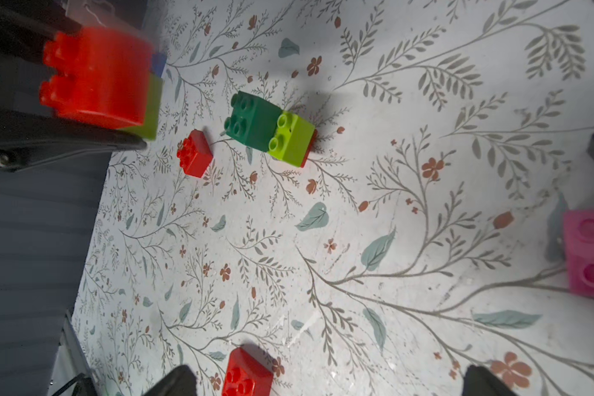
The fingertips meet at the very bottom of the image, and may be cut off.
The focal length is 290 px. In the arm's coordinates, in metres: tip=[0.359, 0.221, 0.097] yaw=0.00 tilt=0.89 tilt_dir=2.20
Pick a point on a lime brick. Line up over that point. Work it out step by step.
Lime brick: at (150, 110)
Spot straight below the gripper: (424, 343)
Error right in the image ~ -0.079 m
Error up in the image ~ 0.104 m
Image right, in the arm's axes = (cos(yaw), sin(yaw)) = (cos(0.00), sin(0.00)) = (1.000, 0.000)
Image up, in the arm's axes = (-sin(yaw), cos(yaw)) = (0.000, 1.000)
Move = error right * image right + error up * image up = -0.079 * (1.000, 0.000) + 0.104 * (0.000, 1.000) = (-0.079, 0.104) m
Target = tip + move = (0.359, 0.221) + (-0.079, 0.104) = (0.280, 0.325) m
Distance to move = sqrt((-0.079)**2 + 0.104**2) = 0.131 m
Lined up before the move (within 0.02 m)? 0.131 >= 0.02, so no
